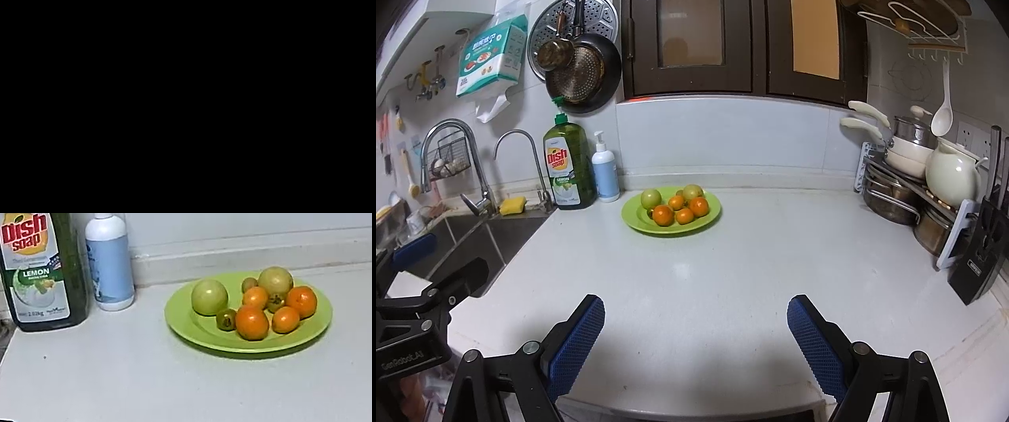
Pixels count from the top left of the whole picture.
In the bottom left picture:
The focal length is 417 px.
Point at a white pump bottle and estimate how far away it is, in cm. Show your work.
Pixel: (108, 252)
Endpoints: (85, 248), (129, 243)
Span in the image = sqrt((129 - 85)^2 + (248 - 243)^2) = 44 px
Physical span ≈ 6.1 cm
Depth = focal length * physical span / span in the image = 417 * 6.1 / 44 = 57.8 cm
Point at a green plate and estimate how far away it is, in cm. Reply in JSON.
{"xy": [192, 328], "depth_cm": 51.5}
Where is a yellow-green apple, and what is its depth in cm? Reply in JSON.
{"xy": [274, 279], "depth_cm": 56.3}
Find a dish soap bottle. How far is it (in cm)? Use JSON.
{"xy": [36, 252], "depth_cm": 50.2}
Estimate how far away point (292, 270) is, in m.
0.699
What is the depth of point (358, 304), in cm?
57.9
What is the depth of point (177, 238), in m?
0.663
